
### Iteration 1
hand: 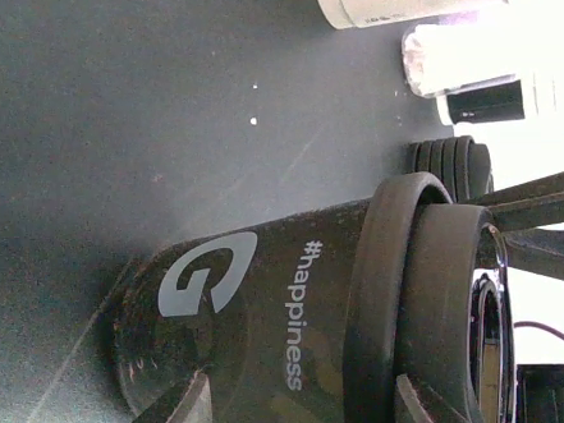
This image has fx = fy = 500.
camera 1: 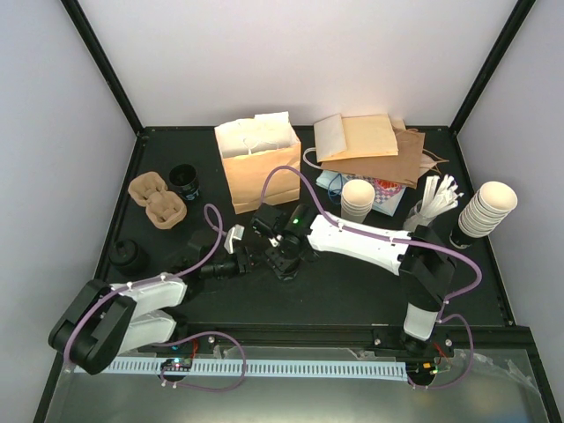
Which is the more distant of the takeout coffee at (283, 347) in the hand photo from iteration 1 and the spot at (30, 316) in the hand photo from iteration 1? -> The spot at (30, 316) in the hand photo from iteration 1.

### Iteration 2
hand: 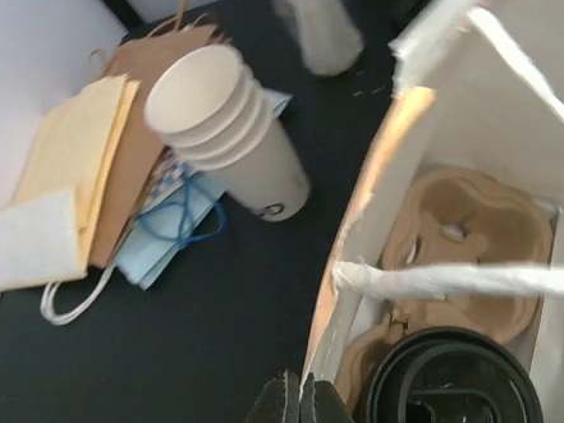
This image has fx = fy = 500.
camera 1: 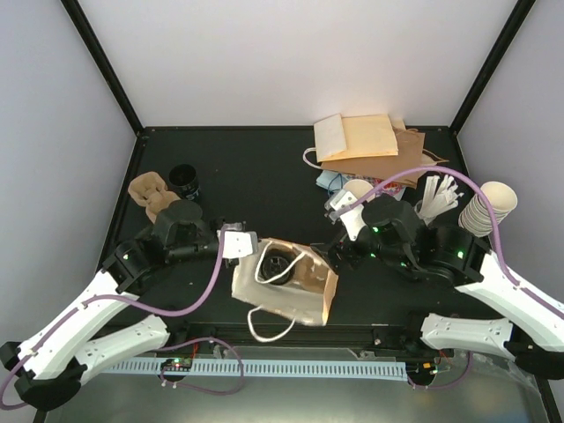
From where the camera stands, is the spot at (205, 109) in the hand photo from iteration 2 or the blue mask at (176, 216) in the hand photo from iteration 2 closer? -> The spot at (205, 109) in the hand photo from iteration 2 is closer.

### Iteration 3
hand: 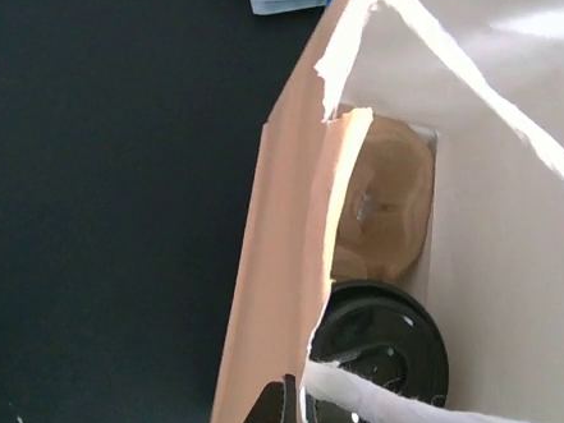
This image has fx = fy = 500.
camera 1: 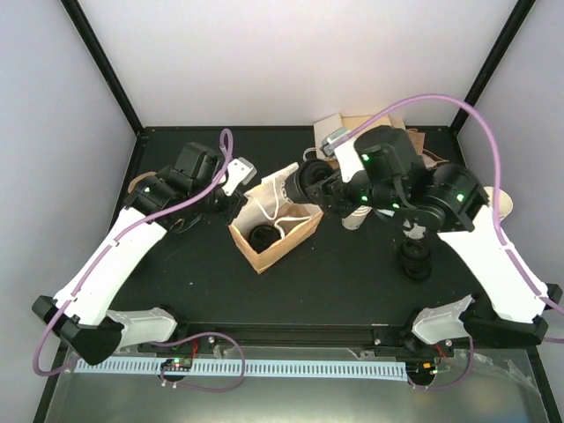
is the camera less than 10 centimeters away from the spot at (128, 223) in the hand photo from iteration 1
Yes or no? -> no
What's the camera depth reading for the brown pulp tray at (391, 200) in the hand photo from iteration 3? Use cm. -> Somewhere near 30.2 centimeters.
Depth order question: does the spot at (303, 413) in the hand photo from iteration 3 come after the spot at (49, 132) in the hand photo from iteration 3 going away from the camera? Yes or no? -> no
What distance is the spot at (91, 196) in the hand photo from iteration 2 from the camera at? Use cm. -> Its depth is about 57.4 centimeters.
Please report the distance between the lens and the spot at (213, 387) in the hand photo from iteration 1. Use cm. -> Estimated at 11.9 centimeters.
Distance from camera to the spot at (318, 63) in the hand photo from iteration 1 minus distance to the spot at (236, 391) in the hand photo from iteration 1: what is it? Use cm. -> The gap is 19.3 centimeters.
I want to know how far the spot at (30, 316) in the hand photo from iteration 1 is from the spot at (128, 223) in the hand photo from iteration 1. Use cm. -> It comes to 4.4 centimeters.
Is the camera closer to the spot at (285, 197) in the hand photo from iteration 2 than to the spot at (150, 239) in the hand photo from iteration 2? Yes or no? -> yes
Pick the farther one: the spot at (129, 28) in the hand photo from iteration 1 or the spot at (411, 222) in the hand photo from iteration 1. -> The spot at (129, 28) in the hand photo from iteration 1, it's more distant.
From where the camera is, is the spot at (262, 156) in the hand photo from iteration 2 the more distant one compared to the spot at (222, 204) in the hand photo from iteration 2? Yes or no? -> no
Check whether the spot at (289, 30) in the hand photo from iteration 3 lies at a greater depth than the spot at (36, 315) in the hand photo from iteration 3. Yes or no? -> yes
